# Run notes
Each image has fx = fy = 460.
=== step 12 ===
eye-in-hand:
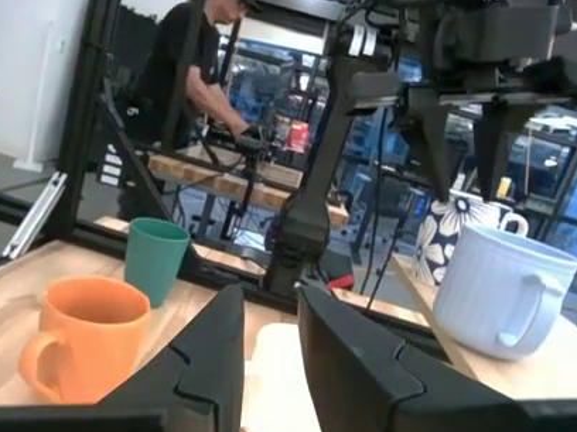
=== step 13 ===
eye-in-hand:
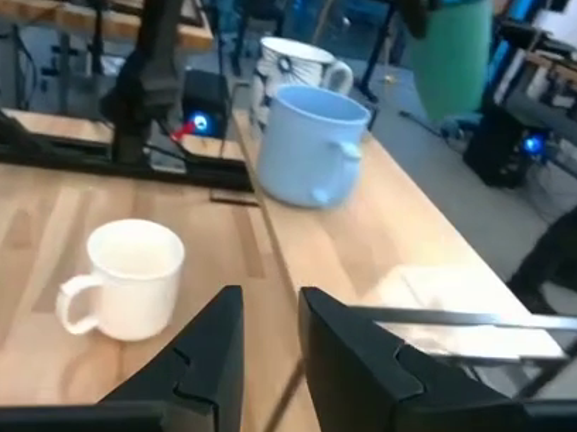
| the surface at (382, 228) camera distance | 43.5 centimeters |
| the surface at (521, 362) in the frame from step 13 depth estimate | 33.7 centimeters |
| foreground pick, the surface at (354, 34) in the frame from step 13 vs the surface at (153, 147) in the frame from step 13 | the surface at (153, 147) in the frame from step 13 |
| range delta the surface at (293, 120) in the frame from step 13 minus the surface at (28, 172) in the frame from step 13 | -23.1 centimeters |
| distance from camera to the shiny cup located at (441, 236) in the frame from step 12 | 51.7 centimeters |
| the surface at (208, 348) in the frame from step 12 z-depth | 7.2 centimeters |
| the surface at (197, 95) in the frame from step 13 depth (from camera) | 201.0 centimeters |
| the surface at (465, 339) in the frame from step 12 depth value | 38.8 centimeters |
